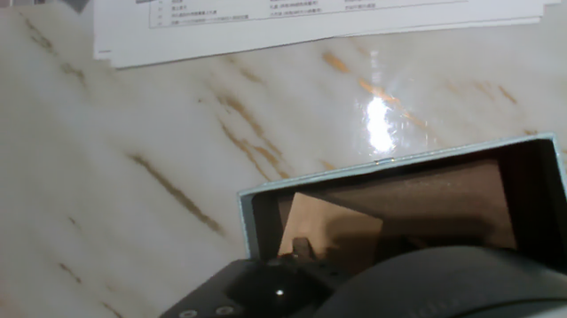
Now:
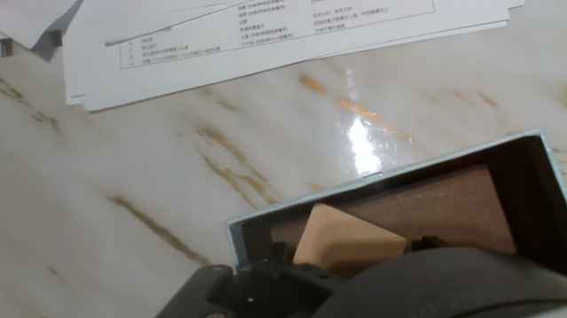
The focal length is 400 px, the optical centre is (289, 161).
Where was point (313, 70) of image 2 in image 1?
[338, 48]
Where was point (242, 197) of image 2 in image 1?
[256, 167]
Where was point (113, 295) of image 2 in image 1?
[126, 245]
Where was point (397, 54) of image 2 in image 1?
[424, 40]
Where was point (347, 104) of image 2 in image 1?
[367, 86]
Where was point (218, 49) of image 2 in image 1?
[246, 17]
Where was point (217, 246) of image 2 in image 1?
[228, 210]
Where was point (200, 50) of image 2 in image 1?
[227, 16]
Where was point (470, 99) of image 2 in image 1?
[491, 93]
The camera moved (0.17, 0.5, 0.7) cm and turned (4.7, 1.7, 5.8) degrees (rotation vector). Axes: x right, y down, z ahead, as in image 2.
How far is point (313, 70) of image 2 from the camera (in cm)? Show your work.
Same point in image 1: (338, 48)
Lens distortion: small
Without the rotation = (338, 48) rotated by (-4.7, -1.7, -5.8) degrees = (315, 79)
Shift in y = 79 - 70 = 9 px, too small to triangulate
Depth: about 26.4 cm
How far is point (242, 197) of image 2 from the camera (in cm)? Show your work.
Same point in image 1: (256, 167)
Lens distortion: small
Without the rotation = (256, 167) rotated by (-4.7, -1.7, -5.8) degrees = (246, 204)
Shift in y = 204 - 197 = 7 px, too small to triangulate
Depth: about 26.4 cm
